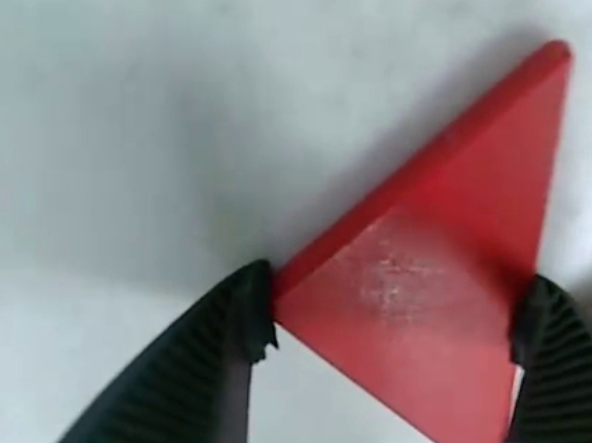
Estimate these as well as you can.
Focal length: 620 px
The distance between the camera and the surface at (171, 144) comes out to 10.7 centimetres.
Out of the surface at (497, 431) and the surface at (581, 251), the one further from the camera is the surface at (497, 431).
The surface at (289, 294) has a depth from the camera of 11.8 centimetres.
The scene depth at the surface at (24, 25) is 9.8 centimetres.
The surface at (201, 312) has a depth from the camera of 10.7 centimetres.
